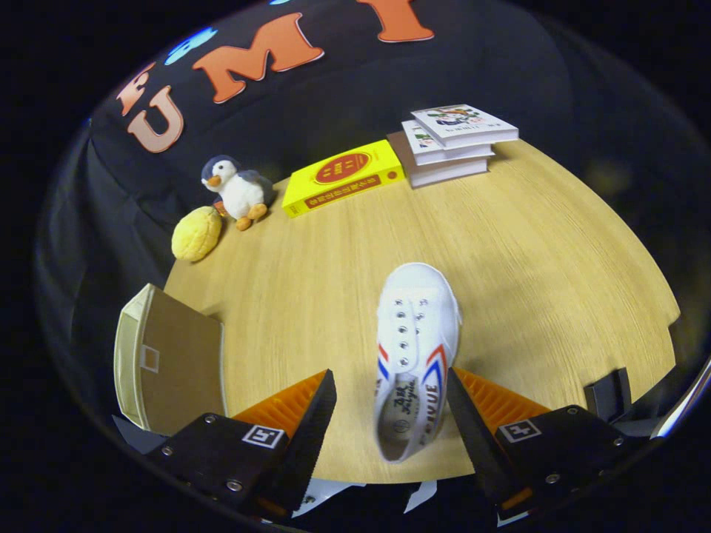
how much farther is the spot at (342,123) compared to the spot at (535,343)
A) 19cm
B) 4cm
C) 41cm
D) 9cm
C

nearer the camera? the spot at (401,136) or the spot at (501,383)
A) the spot at (401,136)
B) the spot at (501,383)
B

dist the spot at (346,101) to the spot at (298,189)?
A) 23cm
B) 35cm
B

The spot at (346,101) — depth?
A) 10cm
B) 31cm
C) 18cm
D) 54cm
D

Please report the distance between the lens and the spot at (555,371).
A) 16cm
B) 8cm
C) 4cm
A

How much distance separates the camera from the spot at (298,189)?
A) 97cm
B) 51cm
B

